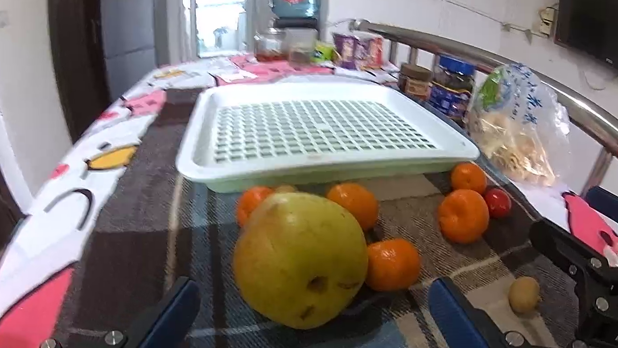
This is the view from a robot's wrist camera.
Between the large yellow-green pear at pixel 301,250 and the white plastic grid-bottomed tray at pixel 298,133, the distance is 23 centimetres.
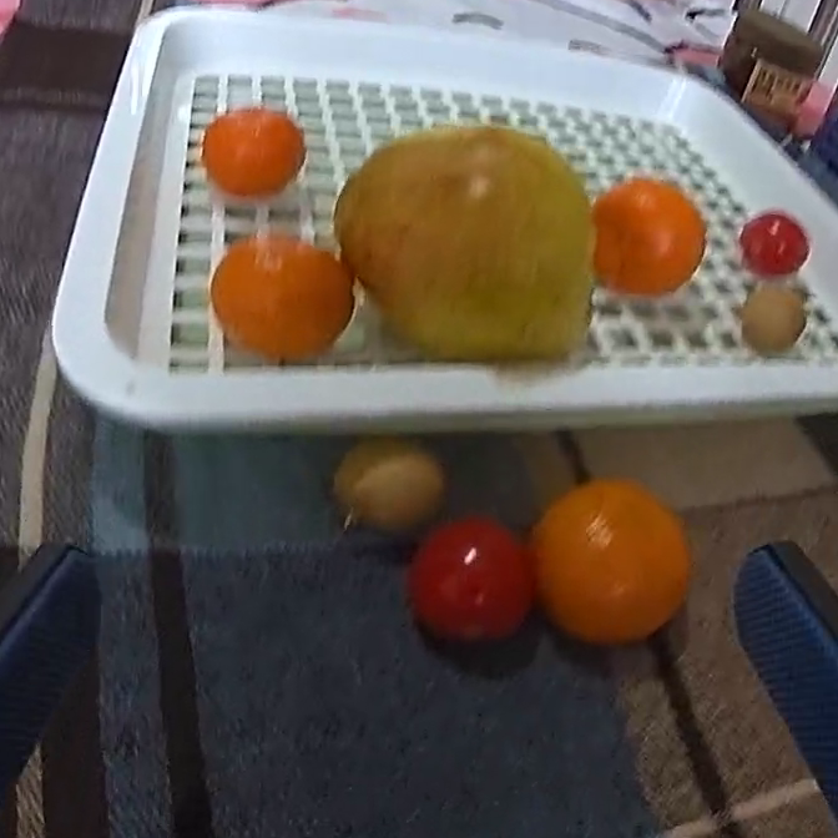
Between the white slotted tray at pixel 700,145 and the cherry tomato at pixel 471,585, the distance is 32 centimetres.
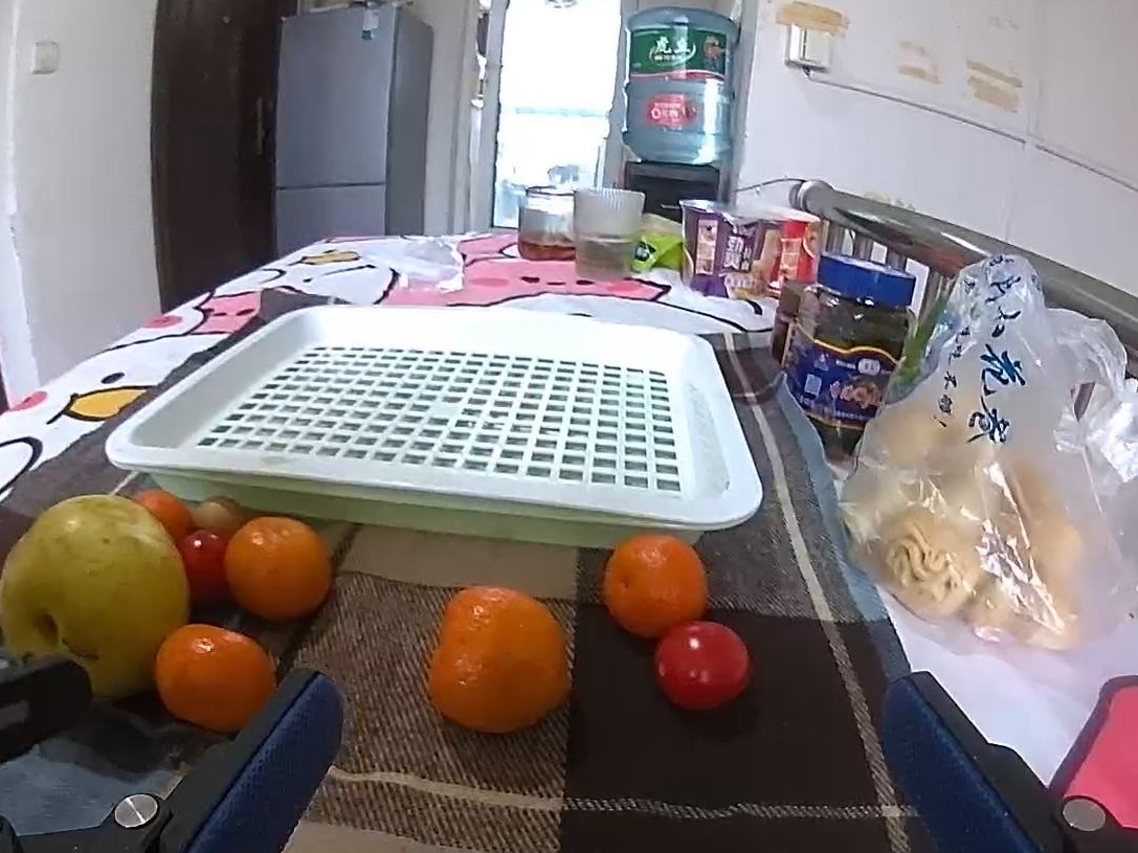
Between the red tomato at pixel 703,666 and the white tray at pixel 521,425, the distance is 20 centimetres.
